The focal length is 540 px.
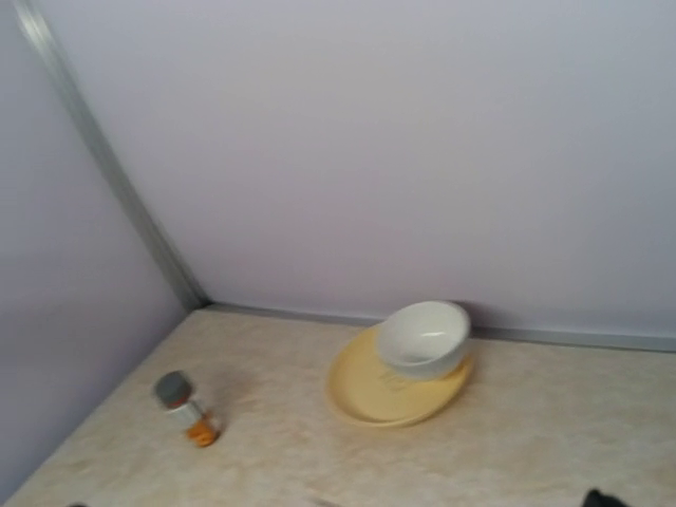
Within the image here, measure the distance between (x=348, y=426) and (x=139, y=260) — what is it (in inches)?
23.68

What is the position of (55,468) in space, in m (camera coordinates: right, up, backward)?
(-0.466, -0.361, -0.811)

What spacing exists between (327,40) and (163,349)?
679mm

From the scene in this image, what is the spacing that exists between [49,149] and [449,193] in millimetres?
718

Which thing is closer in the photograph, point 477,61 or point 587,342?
point 477,61

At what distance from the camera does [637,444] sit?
48.4 cm

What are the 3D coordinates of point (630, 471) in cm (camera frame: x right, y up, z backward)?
(29.0, -21.2, -46.5)

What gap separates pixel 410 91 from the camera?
1.955ft

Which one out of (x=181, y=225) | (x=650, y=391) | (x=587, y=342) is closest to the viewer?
(x=650, y=391)

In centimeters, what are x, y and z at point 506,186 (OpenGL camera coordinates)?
(20.0, 7.8, -60.2)

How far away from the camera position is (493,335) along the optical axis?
71.9 cm

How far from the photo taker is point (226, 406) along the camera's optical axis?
796 mm

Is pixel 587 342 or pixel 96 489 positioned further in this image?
pixel 96 489

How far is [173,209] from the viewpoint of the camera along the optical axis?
995 mm

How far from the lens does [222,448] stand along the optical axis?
71.9 centimetres

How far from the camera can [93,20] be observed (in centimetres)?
79.8

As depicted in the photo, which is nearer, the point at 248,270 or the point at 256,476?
the point at 256,476

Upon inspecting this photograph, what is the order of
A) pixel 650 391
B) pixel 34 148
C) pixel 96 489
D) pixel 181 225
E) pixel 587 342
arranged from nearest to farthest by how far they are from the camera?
pixel 650 391 → pixel 587 342 → pixel 96 489 → pixel 34 148 → pixel 181 225

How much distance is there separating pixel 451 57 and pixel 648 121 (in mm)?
211

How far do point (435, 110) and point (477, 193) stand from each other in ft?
0.370

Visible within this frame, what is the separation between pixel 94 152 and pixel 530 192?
794mm

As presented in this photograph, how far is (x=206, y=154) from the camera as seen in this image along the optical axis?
84.9 cm

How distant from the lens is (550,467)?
1.664 ft
